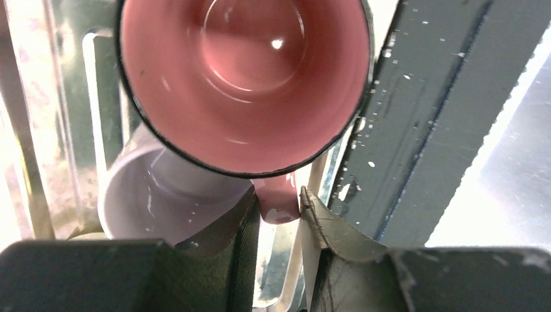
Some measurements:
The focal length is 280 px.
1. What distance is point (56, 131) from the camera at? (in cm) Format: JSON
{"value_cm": 21.3}
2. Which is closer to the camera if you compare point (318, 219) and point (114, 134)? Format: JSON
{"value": "point (318, 219)"}
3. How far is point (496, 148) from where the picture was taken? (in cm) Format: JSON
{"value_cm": 25.3}
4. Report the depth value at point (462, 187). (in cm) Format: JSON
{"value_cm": 26.8}
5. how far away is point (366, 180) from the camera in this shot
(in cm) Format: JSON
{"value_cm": 25.9}
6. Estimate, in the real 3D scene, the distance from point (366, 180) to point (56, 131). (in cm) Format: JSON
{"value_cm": 25.9}
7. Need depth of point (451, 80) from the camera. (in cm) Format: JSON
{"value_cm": 22.4}
